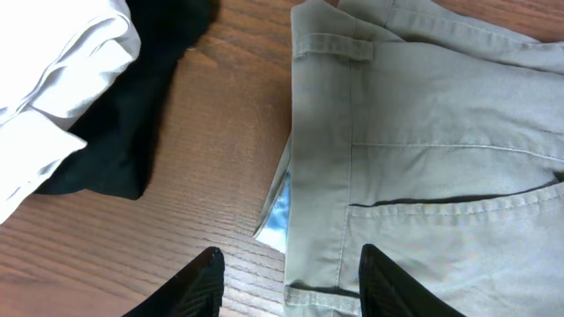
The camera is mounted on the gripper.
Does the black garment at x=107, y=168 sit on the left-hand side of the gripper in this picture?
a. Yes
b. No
a.
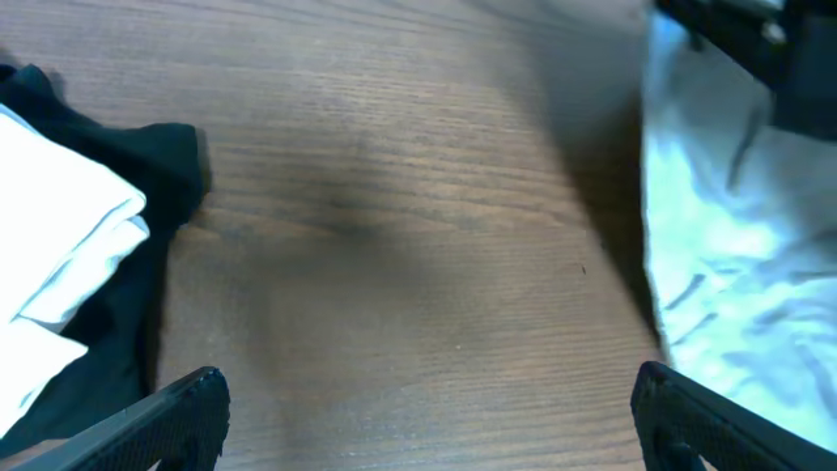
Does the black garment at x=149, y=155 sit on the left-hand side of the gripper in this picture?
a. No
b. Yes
b.
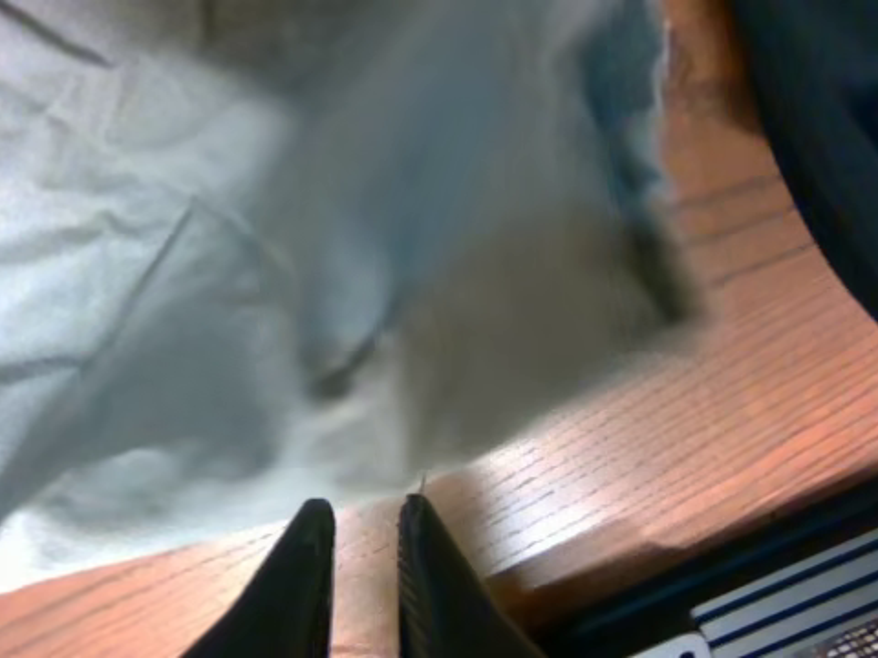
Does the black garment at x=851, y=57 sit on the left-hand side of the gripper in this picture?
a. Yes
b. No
b.
